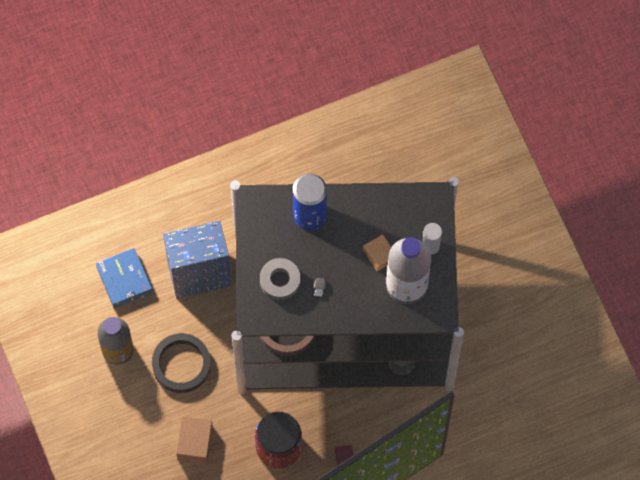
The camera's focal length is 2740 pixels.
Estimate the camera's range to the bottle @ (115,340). around 460cm
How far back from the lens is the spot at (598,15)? around 558cm
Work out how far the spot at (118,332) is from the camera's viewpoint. around 458cm
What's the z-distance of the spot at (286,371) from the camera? around 469cm
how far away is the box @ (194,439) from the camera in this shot around 462cm
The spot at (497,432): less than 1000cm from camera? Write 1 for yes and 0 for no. 1
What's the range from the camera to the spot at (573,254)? around 477cm
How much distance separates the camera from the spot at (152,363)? around 468cm
